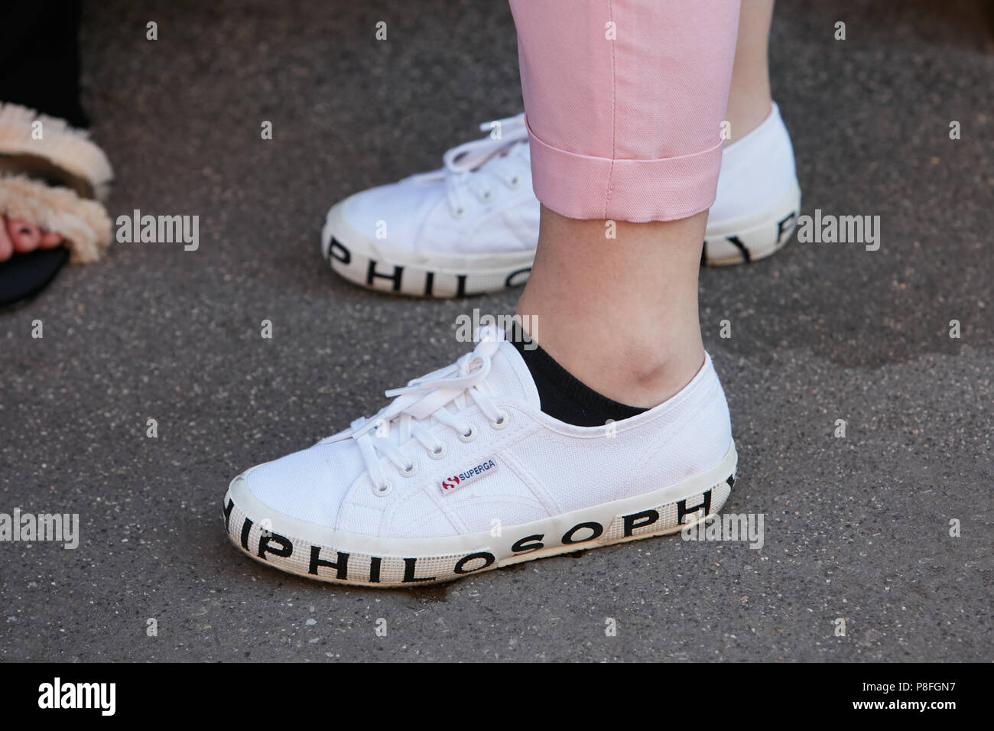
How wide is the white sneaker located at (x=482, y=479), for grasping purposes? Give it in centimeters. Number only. 10.9
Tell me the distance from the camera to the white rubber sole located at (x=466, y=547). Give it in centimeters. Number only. 76.7
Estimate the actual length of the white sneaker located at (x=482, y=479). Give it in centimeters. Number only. 26.0
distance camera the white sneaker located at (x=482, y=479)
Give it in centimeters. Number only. 76.3
